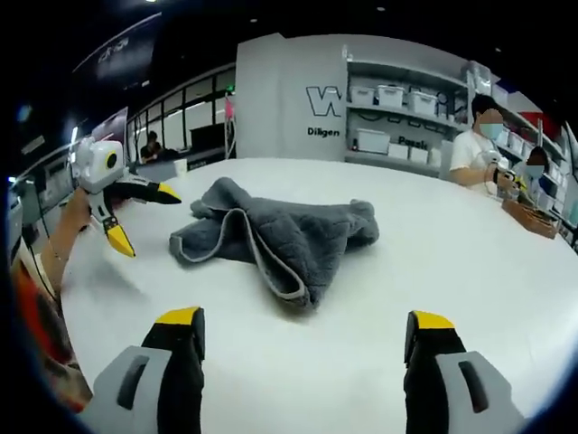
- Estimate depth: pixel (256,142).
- Approx. 266.2 centimetres.
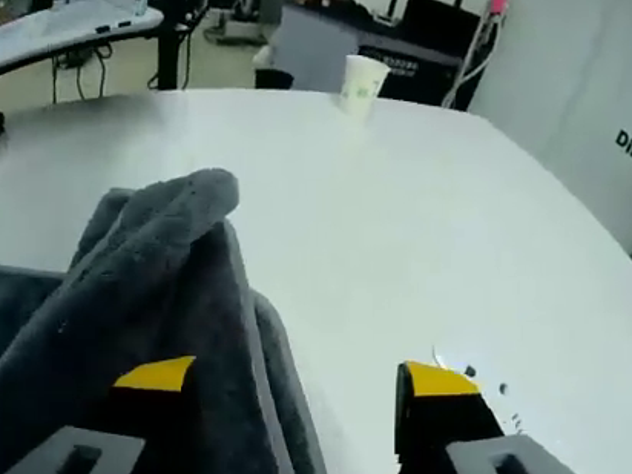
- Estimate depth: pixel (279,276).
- Approx. 23.5 centimetres.
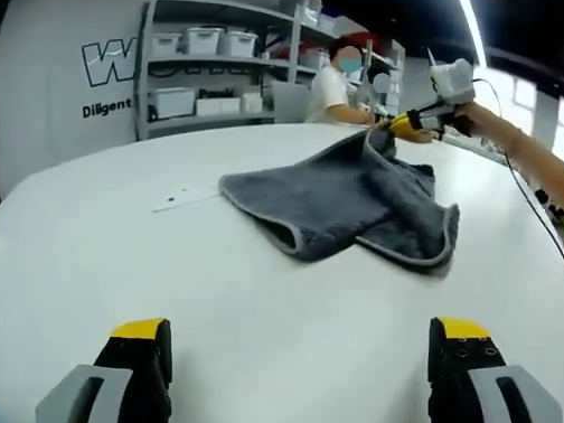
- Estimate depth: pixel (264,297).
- Approx. 17.5 centimetres.
